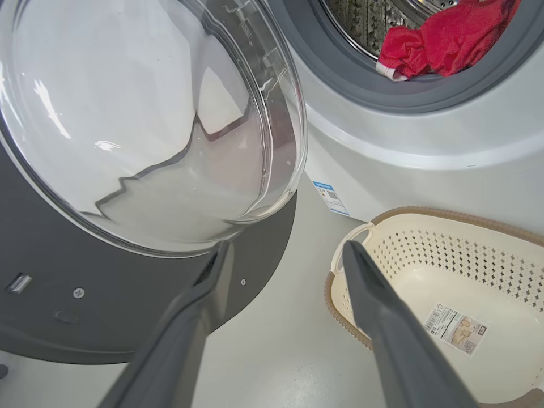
Input: Moving sideways, through which edge could the washing machine at x=502, y=142 leave the frame after the shorter trip: left or right?
Output: Right.
Input: In a per-half count of items, which half's total, left or right, does the washing machine at x=502, y=142 not add to?
Output: Left.
